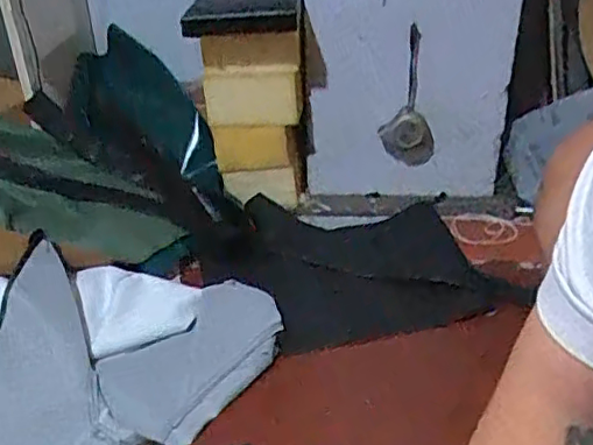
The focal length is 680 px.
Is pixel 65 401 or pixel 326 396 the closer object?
pixel 65 401

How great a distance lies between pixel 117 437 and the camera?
0.665 metres

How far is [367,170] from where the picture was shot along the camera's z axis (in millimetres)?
1171

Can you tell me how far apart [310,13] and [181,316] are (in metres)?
0.462

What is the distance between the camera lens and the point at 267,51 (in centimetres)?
101.0

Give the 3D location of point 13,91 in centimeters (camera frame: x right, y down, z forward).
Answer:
(-51.1, -23.7, 120.3)

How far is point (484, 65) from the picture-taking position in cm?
105.9

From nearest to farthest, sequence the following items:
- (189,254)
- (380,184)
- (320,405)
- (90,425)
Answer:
(90,425), (320,405), (189,254), (380,184)

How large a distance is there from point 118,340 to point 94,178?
0.370 meters

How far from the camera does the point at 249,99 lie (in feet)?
3.630

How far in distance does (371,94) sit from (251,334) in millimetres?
469

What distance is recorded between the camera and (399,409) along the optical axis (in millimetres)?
878

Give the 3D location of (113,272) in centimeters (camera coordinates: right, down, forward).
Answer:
(-25.6, 6.9, 93.4)

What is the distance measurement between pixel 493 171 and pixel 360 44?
0.306 metres

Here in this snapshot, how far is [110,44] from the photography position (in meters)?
1.124

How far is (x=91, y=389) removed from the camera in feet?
2.588

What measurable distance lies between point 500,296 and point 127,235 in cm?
55.4

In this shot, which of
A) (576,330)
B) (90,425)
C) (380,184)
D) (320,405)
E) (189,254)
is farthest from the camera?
(380,184)

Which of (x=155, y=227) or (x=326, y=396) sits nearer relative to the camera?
(x=326, y=396)

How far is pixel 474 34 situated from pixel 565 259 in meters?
0.763

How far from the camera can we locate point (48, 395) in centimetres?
75.9

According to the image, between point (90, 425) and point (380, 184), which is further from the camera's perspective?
point (380, 184)

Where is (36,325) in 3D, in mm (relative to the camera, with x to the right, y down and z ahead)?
(-324, 128, 823)
